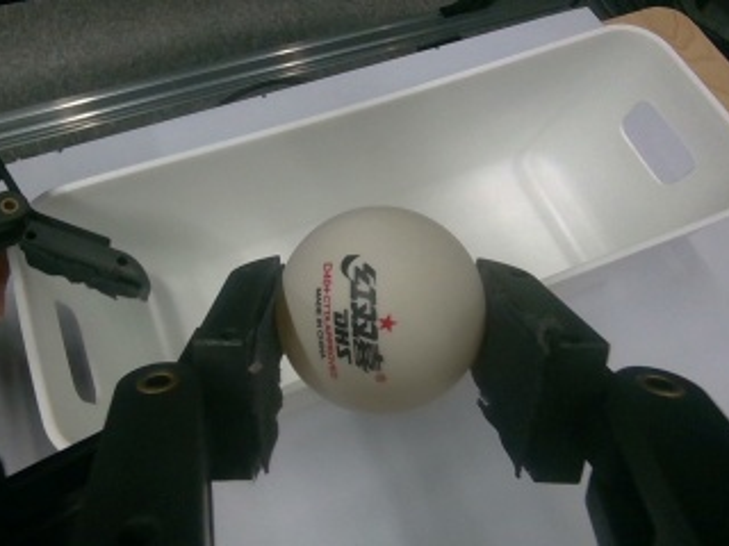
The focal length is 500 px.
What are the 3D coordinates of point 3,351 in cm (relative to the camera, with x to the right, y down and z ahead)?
(-18.2, 4.0, 23.5)

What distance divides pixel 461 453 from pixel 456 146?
0.520ft

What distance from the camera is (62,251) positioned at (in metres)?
0.146

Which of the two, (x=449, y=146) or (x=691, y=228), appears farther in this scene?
(x=449, y=146)

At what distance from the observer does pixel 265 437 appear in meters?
0.081

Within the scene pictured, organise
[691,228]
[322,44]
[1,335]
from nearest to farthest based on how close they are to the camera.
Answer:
[691,228], [1,335], [322,44]

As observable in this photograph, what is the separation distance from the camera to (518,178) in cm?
30.2

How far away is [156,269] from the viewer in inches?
9.50

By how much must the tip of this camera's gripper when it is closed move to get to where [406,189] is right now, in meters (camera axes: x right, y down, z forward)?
(0.023, -0.053, 0.170)

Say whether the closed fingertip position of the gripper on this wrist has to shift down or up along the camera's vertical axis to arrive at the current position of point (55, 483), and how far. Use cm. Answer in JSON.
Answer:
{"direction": "down", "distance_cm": 2.1}

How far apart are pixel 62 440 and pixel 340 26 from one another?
4.189ft

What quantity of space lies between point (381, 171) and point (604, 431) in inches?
7.86

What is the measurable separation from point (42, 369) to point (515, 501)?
0.209 meters

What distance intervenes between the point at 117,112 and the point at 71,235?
1.121 m

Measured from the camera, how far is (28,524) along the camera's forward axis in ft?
0.190

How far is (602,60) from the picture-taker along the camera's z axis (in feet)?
0.792

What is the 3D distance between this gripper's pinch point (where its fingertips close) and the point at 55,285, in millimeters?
130

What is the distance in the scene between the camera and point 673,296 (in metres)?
0.289

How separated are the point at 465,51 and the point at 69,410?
0.321 metres

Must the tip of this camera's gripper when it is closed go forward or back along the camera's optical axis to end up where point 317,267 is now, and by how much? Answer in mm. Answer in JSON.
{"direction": "back", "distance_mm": 27}

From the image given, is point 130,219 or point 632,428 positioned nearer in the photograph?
point 632,428

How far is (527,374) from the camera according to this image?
0.078 m

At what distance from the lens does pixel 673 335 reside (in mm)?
281

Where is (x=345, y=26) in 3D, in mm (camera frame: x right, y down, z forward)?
(-50, -616, 1228)

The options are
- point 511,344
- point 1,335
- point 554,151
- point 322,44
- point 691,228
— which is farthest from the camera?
point 322,44

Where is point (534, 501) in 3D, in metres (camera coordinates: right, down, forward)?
(0.080, 0.108, 0.239)

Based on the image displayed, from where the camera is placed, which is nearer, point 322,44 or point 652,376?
point 652,376
